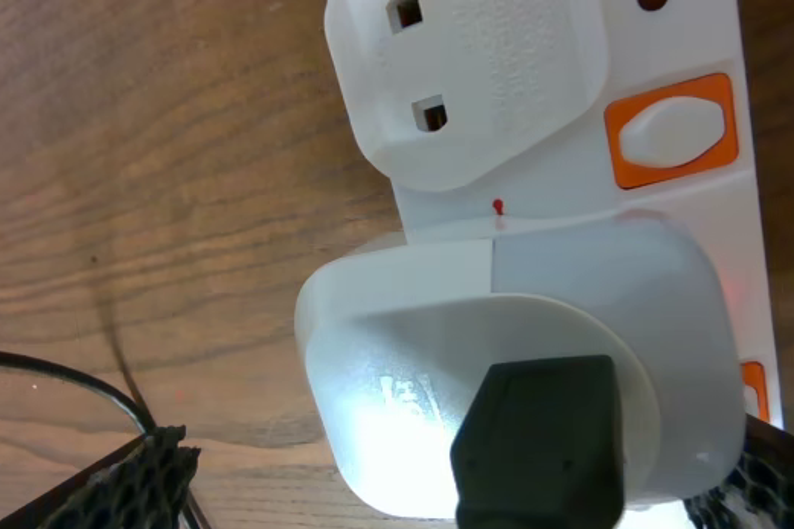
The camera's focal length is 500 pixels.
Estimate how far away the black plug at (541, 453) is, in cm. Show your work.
True size ≈ 1.6 cm
Endpoints: (451, 457), (620, 451)
Size in the image = sqrt((620 - 451)^2 + (457 - 451)^2) = 169 px
Depth = focal length * true size / size in the image = 500 * 1.6 / 169 = 4.7 cm
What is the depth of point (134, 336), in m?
0.187
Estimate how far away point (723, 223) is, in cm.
9.0
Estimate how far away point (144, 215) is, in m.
0.166
